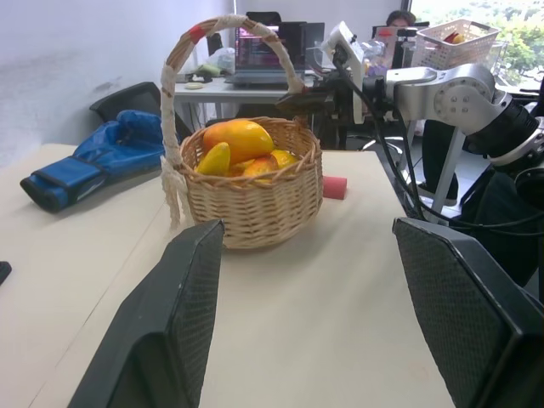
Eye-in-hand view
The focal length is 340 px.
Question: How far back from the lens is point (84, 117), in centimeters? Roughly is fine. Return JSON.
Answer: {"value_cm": 87}

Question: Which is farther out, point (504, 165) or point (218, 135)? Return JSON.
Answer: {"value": "point (218, 135)"}

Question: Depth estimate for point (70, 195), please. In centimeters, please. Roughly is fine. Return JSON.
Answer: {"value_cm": 54}

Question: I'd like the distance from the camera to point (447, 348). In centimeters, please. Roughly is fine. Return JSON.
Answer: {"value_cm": 7}

